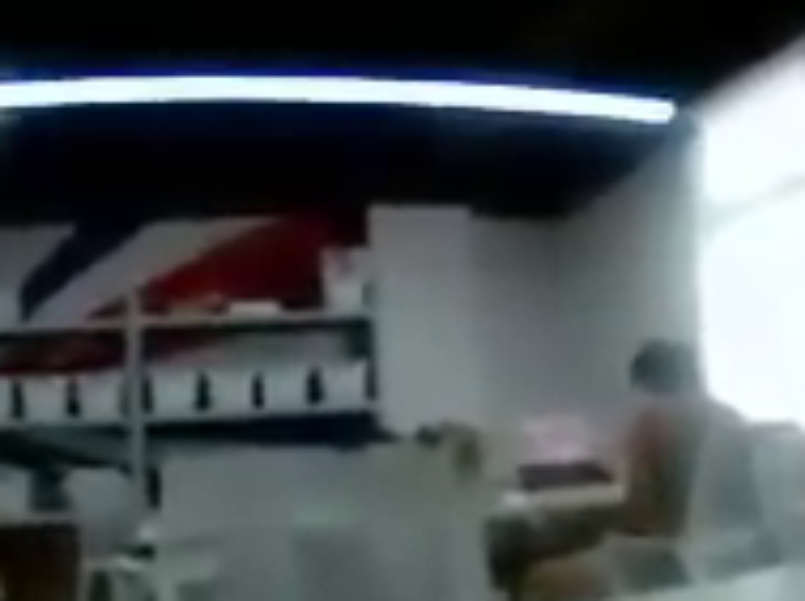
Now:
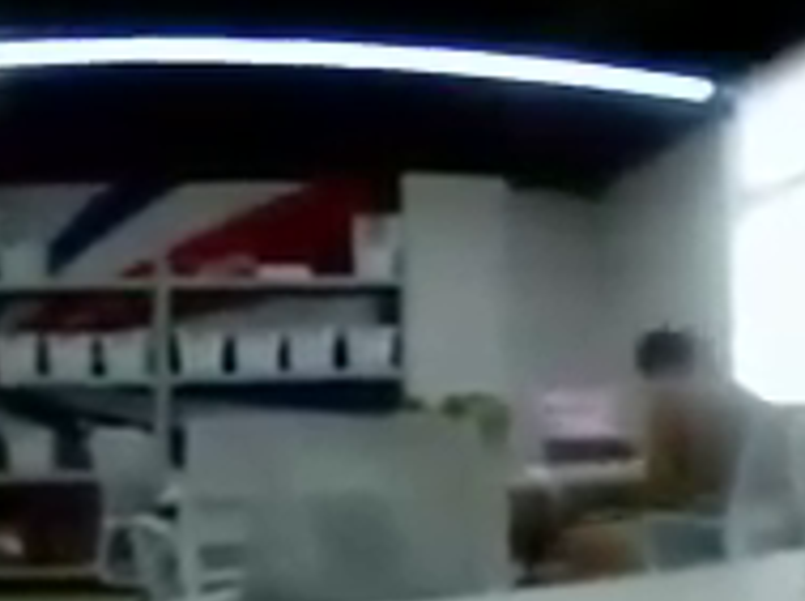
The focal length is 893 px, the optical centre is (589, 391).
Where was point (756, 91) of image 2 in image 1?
[717, 111]
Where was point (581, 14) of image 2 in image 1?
[539, 41]
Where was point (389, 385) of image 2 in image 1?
[363, 418]
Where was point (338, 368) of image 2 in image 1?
[312, 403]
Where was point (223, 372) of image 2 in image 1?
[198, 410]
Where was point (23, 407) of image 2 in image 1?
[0, 451]
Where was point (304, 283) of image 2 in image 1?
[275, 318]
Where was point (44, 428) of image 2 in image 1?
[22, 471]
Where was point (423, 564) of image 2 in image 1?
[400, 596]
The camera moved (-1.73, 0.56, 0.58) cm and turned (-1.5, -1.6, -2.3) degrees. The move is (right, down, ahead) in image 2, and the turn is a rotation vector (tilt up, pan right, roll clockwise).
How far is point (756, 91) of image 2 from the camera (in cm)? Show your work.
Same point in image 1: (717, 111)
Lens distortion: too large to triangulate
Estimated depth ≈ 421.9 cm
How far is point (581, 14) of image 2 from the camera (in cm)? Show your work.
Same point in image 1: (539, 41)
Lens distortion: too large to triangulate
Estimated depth ≈ 379.5 cm
